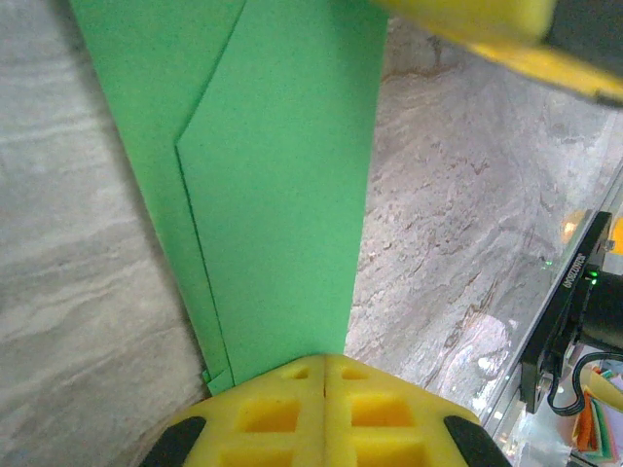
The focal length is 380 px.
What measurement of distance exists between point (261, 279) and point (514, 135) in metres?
0.136

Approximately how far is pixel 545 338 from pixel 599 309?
6.2 centimetres

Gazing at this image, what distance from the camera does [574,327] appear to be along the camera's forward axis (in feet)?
0.977

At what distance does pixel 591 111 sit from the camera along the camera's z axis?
25.0 cm

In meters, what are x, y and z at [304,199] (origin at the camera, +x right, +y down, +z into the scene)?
(-0.002, -0.007, 0.078)

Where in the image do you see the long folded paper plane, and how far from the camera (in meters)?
(281,175), 0.072 meters

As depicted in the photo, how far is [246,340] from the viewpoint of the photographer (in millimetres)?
75

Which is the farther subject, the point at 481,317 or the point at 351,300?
the point at 481,317

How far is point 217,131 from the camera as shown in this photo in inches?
2.40

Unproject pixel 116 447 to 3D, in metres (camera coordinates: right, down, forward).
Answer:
(-0.033, 0.035, 0.062)

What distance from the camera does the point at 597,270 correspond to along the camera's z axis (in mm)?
308

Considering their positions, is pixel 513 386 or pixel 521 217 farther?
pixel 513 386

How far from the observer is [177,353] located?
0.217 feet

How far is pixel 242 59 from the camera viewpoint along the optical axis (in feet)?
0.200

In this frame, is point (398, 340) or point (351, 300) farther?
point (398, 340)

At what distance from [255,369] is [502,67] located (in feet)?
0.433

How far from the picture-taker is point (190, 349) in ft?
0.223

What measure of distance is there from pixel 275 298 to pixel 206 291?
0.016m
